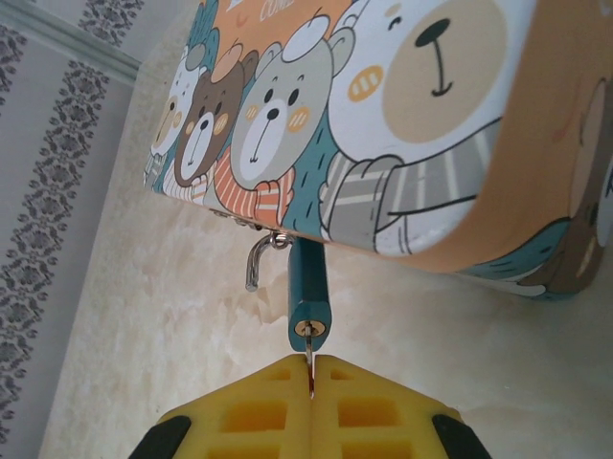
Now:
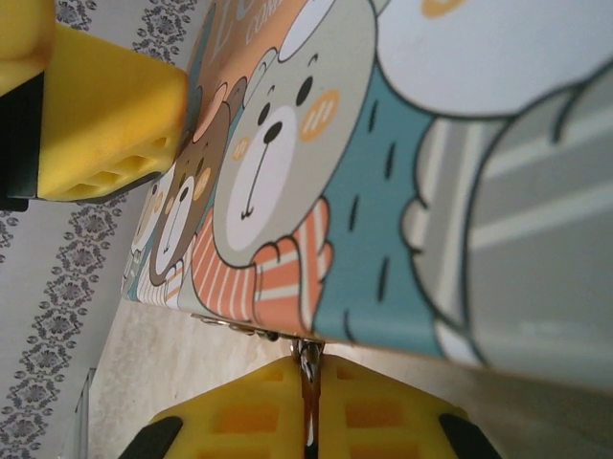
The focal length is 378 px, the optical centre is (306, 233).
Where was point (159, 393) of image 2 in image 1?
[135, 424]
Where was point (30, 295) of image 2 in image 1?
out of view
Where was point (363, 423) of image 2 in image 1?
on the gripper
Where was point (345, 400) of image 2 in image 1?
on the gripper
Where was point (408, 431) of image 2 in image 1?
on the gripper
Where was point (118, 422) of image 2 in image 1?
out of view
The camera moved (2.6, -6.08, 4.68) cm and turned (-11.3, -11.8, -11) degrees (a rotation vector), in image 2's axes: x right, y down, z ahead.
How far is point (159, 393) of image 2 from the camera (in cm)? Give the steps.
Same point in image 1: (135, 424)
Lens distortion: small
Corrected for the turn = (135, 424) rotated by (11.3, 11.8, 11) degrees = (208, 305)
Parallax in y = 305 - 393 = -88 px
Pixels from centre = 305 - 233 = 72 px
Depth = (focal length * move down - pixels from centre * move ahead) / parallax = (378 * (-6.08) - 72 * 4.68) / (-88) = (-2298.24 - 336.96) / (-88) = -2635.2 / (-88) = 29.9 cm
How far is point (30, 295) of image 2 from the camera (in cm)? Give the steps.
Same point in image 1: out of view, so can't triangulate
Depth by eye ≈ 59.7 cm
